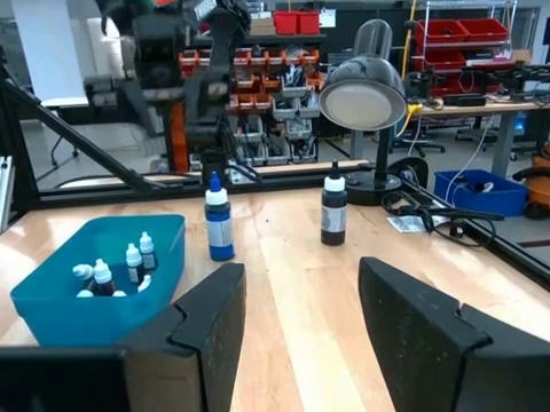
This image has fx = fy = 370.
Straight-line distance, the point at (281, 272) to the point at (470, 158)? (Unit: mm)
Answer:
Approximately 3302mm
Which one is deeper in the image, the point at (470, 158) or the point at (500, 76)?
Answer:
The point at (470, 158)
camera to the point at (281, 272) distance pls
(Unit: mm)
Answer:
Approximately 473mm
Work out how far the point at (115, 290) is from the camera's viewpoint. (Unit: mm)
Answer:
Approximately 424mm
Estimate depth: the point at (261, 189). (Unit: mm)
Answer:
Approximately 775mm
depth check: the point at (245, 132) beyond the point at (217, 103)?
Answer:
Yes
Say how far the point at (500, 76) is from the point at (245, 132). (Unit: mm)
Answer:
Approximately 1992mm
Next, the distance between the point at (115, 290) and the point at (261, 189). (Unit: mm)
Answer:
Approximately 407mm
